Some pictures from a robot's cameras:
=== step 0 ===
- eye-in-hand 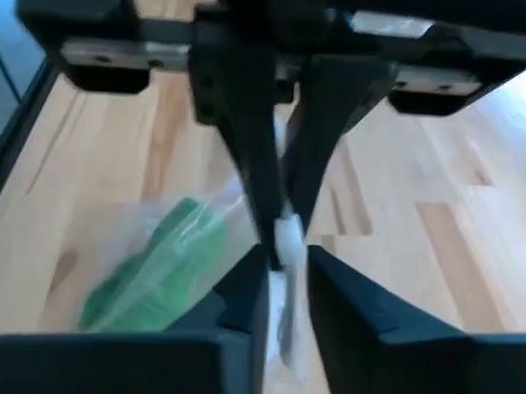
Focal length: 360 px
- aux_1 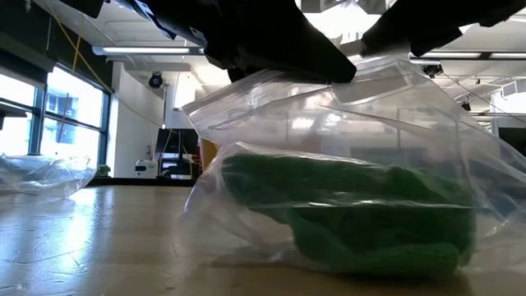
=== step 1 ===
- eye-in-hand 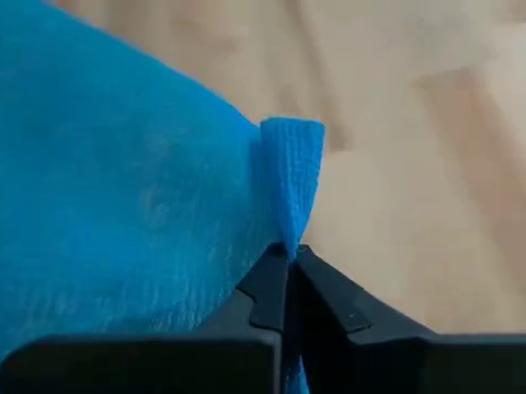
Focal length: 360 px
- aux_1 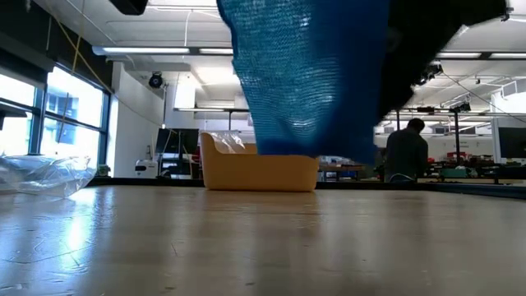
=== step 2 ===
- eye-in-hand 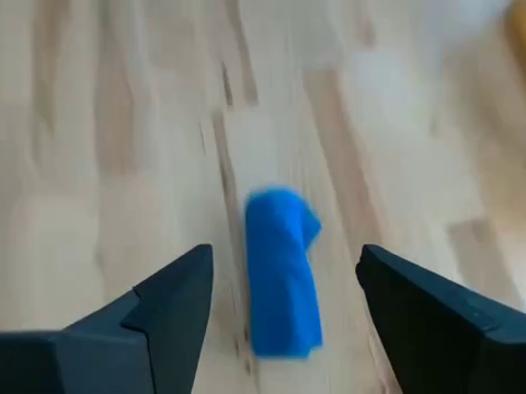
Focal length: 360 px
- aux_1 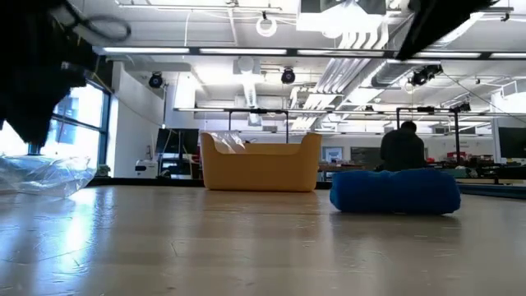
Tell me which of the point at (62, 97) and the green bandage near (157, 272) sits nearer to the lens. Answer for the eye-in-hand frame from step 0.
The green bandage near (157, 272)
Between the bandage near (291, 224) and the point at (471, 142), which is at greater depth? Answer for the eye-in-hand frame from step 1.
The point at (471, 142)
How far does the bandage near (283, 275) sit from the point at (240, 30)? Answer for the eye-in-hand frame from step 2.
Roughly 9.0 inches
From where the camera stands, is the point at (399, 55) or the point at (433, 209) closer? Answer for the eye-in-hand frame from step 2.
The point at (433, 209)
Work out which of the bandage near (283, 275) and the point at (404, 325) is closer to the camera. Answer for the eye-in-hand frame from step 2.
The point at (404, 325)
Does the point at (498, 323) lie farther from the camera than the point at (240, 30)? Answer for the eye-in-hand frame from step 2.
No
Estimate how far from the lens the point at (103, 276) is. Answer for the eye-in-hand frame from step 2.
Roughly 9.3 inches
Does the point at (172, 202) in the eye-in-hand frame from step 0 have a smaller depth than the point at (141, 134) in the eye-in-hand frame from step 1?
No
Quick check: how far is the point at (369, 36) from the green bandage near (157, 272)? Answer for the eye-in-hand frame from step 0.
Roughly 7.1 inches
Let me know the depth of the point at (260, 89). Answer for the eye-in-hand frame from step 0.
Roughly 4.6 inches
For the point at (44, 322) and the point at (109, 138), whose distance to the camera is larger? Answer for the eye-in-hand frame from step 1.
The point at (109, 138)
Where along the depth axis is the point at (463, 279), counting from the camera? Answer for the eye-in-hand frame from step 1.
Roughly 6.1 inches
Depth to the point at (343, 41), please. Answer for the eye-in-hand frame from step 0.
Roughly 4.9 inches
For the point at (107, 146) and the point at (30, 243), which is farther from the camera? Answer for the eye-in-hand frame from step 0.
The point at (107, 146)
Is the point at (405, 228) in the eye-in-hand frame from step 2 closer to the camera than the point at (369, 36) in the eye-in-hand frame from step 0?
No
